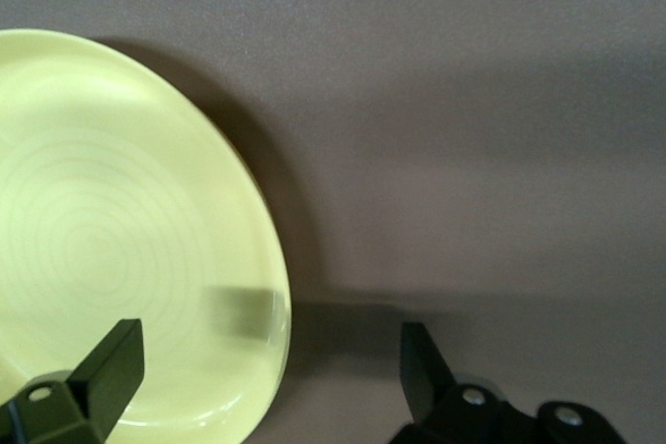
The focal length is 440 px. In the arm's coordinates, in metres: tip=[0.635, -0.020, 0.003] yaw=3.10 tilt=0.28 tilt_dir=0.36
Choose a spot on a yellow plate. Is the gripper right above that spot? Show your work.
Yellow plate: at (100, 204)
Spot straight below the gripper: (276, 333)
Gap right in the picture ≈ -0.072 m
Gap up in the picture ≈ 0.045 m
Picture right, in the arm's axes = (cos(yaw), sin(yaw)) = (cos(3.10), sin(3.10)) = (-0.999, 0.042)
Picture up, in the arm's axes = (-sin(yaw), cos(yaw)) = (-0.042, -0.999)
Move = gap right × picture right + gap up × picture up = -0.072 × (-0.999, 0.042) + 0.045 × (-0.042, -0.999) = (0.070, -0.048) m
Target = tip + move = (0.635, -0.020) + (0.070, -0.048) = (0.705, -0.068) m
Distance to move = √(0.070² + (-0.048)²) = 0.085 m
Lined up (within 0.02 m)? 0.085 ≥ 0.02, so no
